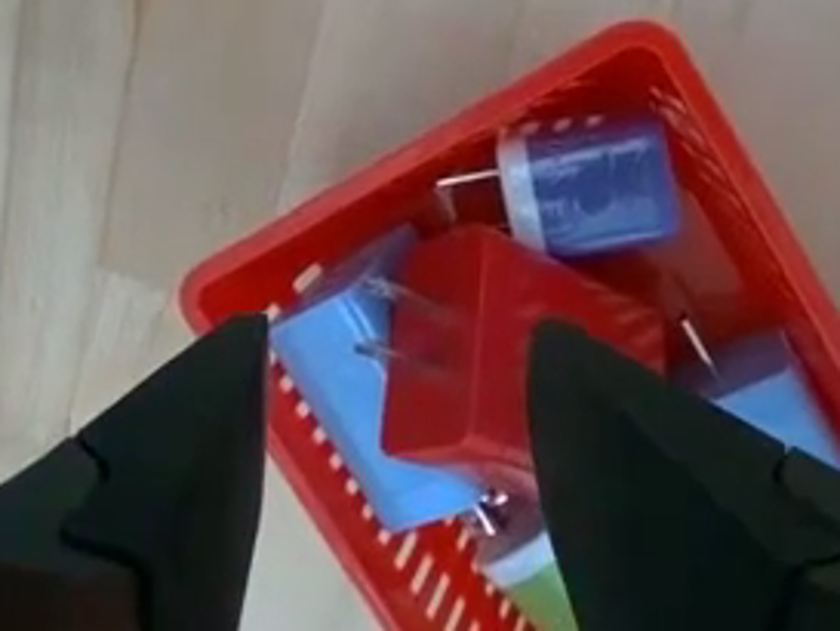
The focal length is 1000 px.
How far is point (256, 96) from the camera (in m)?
0.26
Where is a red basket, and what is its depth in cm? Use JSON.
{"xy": [727, 272], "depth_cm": 23.1}
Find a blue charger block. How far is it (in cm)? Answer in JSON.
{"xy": [324, 333], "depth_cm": 21.5}
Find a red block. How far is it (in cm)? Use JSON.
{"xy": [487, 287], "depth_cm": 19.9}
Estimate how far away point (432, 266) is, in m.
0.21
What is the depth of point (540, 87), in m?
0.18
